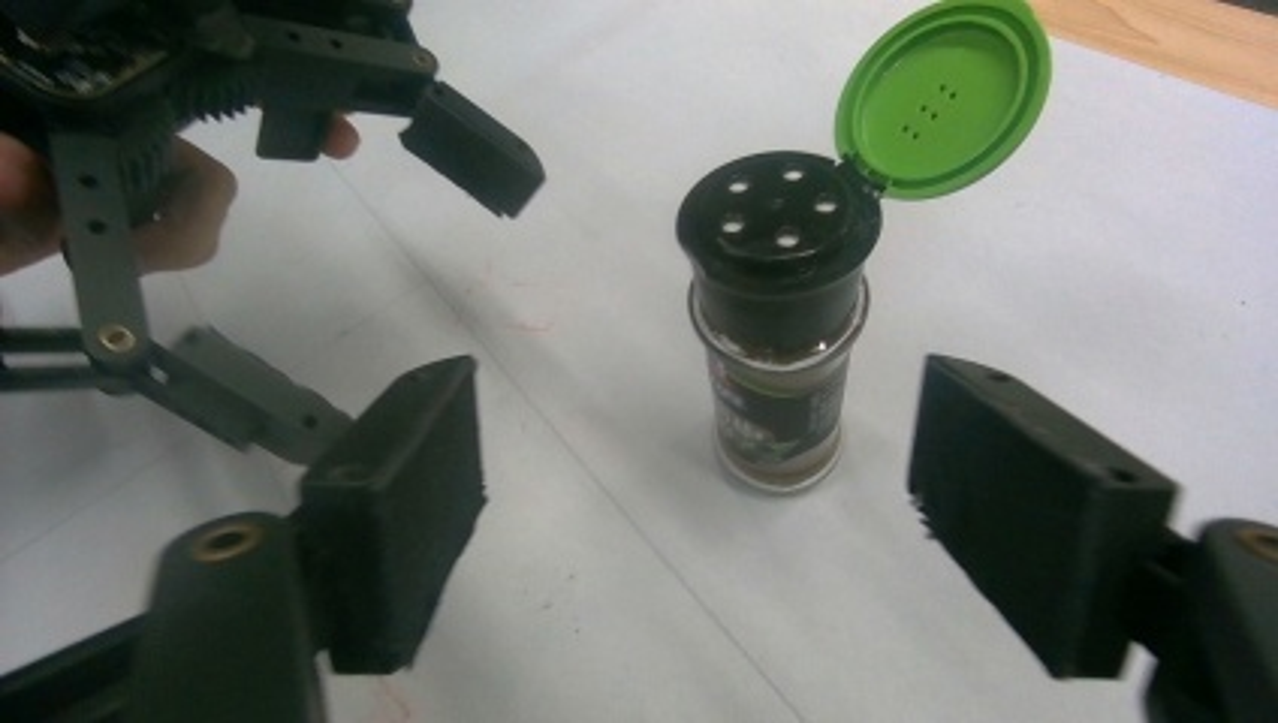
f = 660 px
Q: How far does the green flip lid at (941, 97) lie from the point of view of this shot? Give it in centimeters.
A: 13.1 cm
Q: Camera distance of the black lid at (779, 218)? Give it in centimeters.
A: 12.9 cm
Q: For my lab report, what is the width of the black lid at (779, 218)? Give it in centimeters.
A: 3.9 cm
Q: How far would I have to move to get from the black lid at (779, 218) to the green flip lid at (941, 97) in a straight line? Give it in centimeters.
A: 4.2 cm
